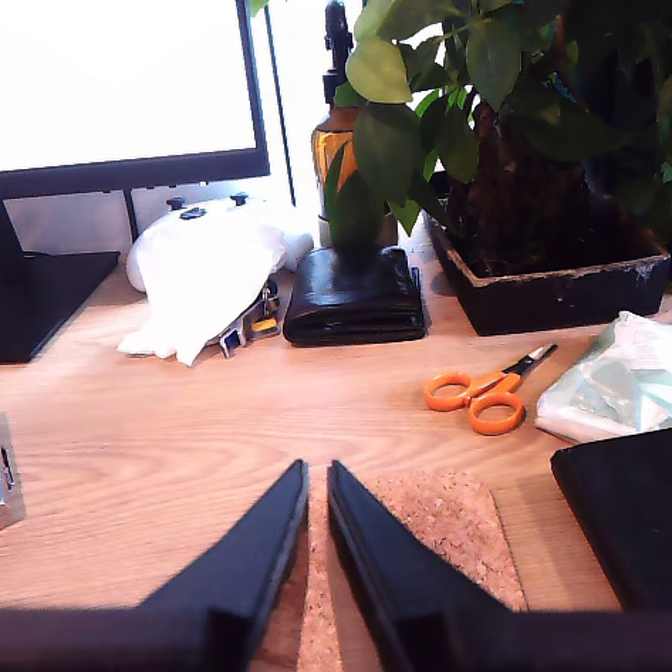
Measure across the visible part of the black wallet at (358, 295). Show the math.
Physical size: about 8.9 cm
Edges: (290, 299), (420, 292)
Apparent size = sqrt((420 - 290)^2 + (299 - 292)^2) = 130 px
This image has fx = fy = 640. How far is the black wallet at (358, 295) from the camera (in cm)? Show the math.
Depth = focal length * physical size / apparent size = 640 * 8.9 / 130 = 43.8 cm
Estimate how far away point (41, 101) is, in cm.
40.2
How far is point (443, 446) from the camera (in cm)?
33.2
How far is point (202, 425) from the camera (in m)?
0.37
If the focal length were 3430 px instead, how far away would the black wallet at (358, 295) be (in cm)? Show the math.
Depth = focal length * physical size / apparent size = 3430 * 8.9 / 130 = 234.8 cm
